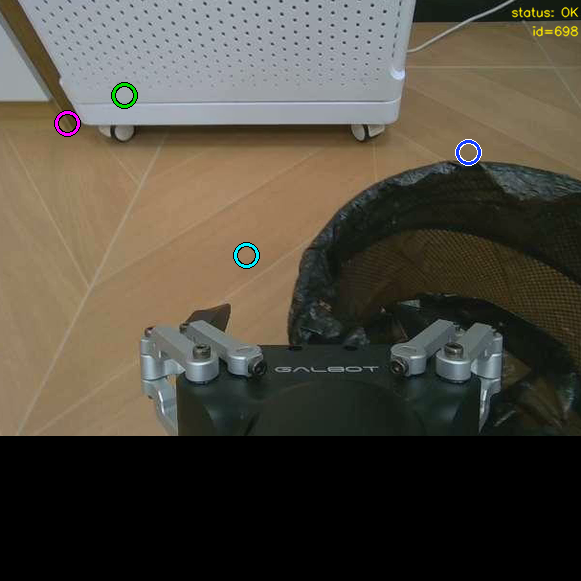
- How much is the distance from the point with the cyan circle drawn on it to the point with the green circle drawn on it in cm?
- About 33.7 cm.
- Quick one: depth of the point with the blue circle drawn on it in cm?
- About 64.6 cm.
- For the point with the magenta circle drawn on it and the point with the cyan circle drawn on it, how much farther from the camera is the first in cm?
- About 20.3 cm.
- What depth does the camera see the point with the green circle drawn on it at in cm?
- About 61.8 cm.
